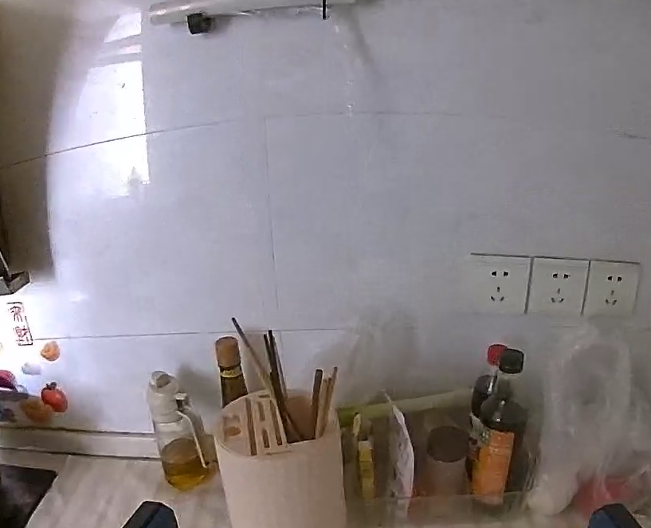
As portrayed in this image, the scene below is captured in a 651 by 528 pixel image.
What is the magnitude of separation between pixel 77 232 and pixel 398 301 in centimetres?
48.2

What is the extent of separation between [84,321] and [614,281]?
31.77 inches

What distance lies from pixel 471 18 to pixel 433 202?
0.249 metres

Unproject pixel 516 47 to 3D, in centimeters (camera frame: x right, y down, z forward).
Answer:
(22.7, -28.6, 55.2)

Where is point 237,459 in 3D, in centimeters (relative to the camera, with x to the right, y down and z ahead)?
(-9.5, 20.0, 48.0)

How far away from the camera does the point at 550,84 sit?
560 millimetres

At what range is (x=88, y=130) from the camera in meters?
0.628

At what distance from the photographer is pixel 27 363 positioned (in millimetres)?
755

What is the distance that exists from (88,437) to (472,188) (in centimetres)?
75.4

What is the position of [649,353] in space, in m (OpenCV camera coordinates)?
(0.503, 0.120, 0.643)

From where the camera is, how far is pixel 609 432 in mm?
532

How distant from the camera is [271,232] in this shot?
0.654 metres

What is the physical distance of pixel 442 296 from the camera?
0.657 meters

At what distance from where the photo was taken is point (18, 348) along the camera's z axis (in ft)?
2.452

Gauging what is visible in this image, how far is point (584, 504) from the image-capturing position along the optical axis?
55.9cm

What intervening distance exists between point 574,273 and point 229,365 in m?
0.493

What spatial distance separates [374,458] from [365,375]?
11.8 cm

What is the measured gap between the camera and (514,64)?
55.8 cm
